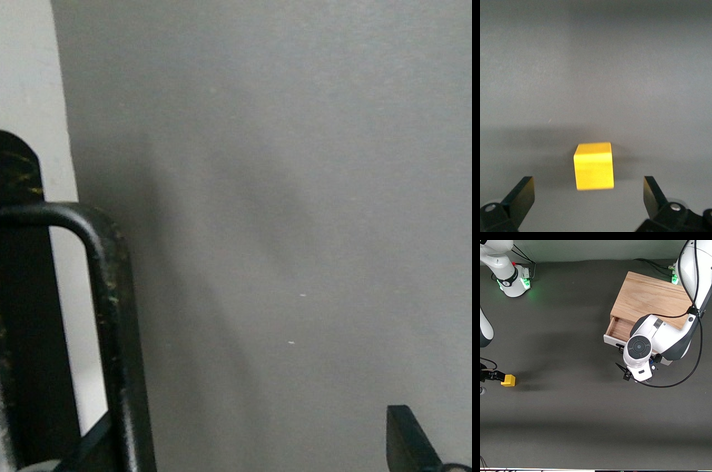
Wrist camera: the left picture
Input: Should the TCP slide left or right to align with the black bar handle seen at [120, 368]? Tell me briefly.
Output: Relative to the gripper, the black bar handle seen at [120, 368] is on the left.
